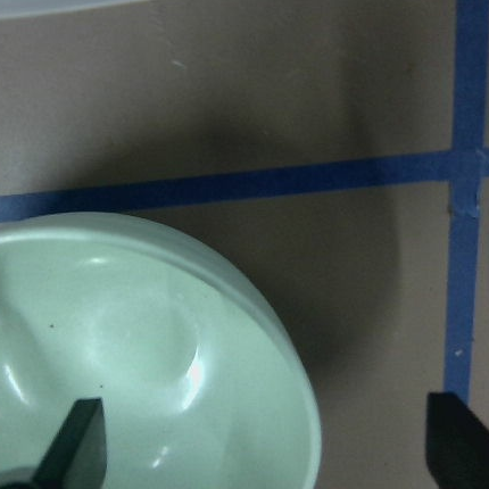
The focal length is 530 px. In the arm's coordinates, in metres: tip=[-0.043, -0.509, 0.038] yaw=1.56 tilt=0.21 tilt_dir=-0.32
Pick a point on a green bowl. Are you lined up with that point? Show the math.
Green bowl: pixel (50, 312)
Going straight down, the gripper lands at: (261, 389)
Offset right in the image ~ -0.078 m
Offset up in the image ~ 0.011 m
Image right, in the arm's axes = (cos(yaw), sin(yaw)) = (cos(1.56), sin(1.56)) = (0.011, 1.000)
Image up, in the arm's axes = (-sin(yaw), cos(yaw)) = (-1.000, 0.011)
Move = offset right * image right + offset up * image up = -0.078 * (0.011, 1.000) + 0.011 * (-1.000, 0.011) = (-0.012, -0.078) m
New position = tip + move = (-0.043, -0.509) + (-0.012, -0.078) = (-0.055, -0.587) m
Length of the move = sqrt((-0.012)**2 + (-0.078)**2) = 0.079 m
Lined up (within 0.02 m)? 0.079 >= 0.02, so no
